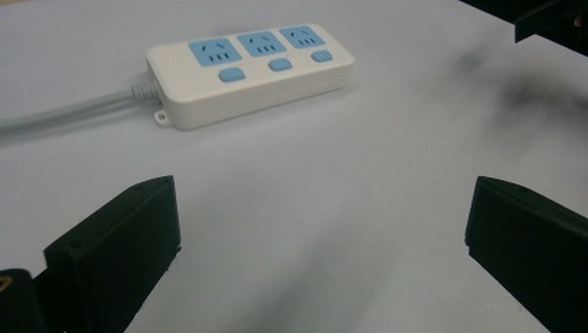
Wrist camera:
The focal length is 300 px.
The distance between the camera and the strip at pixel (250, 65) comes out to 237 mm.
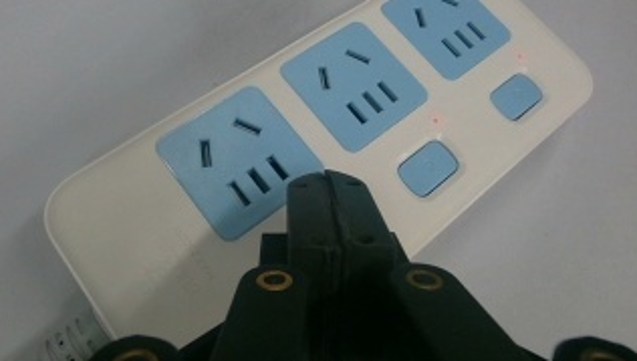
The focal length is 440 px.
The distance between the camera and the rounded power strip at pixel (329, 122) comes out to 126 mm.
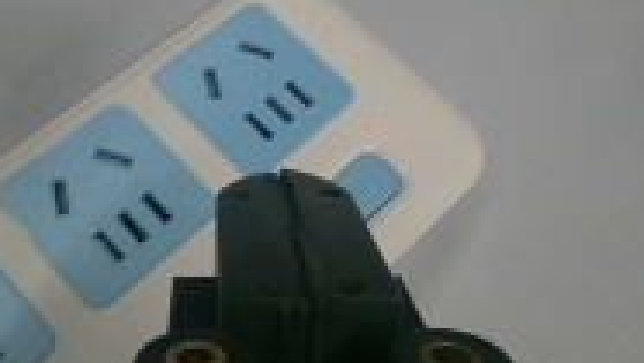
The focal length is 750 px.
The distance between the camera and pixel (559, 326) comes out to 193 mm.
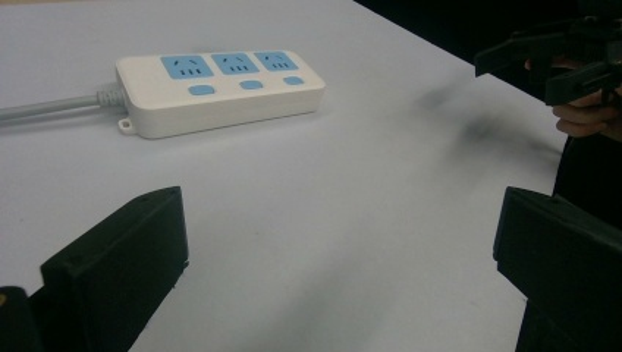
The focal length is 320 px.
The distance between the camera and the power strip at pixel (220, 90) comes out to 250 mm.
